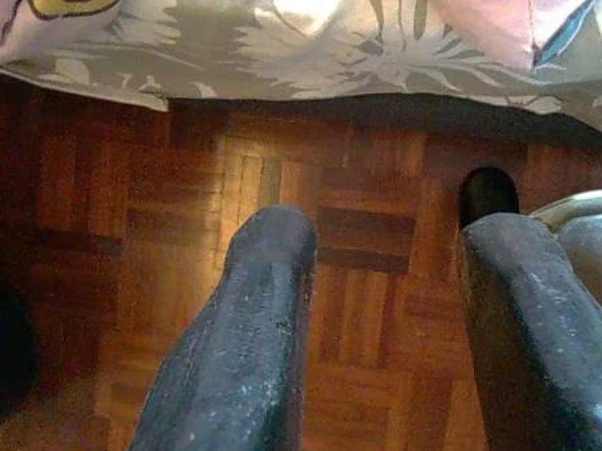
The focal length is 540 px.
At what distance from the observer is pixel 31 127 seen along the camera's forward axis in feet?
2.420

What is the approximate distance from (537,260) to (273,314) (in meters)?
0.039

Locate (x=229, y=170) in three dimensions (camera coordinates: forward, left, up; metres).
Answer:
(0.690, 0.091, 0.071)

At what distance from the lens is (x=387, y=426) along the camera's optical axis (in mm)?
699

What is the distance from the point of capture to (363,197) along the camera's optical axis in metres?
0.663

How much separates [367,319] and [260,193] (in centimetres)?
21.2

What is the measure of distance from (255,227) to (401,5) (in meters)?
0.181

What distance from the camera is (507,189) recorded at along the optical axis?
0.614m

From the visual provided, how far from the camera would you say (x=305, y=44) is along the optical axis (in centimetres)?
27.4

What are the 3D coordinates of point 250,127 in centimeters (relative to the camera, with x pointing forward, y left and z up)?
(67.8, 6.3, 12.5)

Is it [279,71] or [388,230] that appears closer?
[279,71]

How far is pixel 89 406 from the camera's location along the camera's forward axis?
769 mm

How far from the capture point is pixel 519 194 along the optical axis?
631 mm

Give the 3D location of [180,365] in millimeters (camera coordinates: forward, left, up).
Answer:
(63, 14, -16)

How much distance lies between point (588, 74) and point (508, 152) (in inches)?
15.34

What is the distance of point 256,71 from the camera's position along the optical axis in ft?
0.984

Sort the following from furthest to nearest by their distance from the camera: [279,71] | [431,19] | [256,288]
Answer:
1. [279,71]
2. [431,19]
3. [256,288]

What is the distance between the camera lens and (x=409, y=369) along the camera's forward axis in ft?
2.245

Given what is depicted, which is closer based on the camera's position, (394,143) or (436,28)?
(436,28)

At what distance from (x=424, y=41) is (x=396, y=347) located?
508 millimetres

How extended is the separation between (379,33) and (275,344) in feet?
0.735

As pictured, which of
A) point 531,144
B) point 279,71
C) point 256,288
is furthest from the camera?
point 531,144

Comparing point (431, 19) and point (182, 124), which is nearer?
point (431, 19)
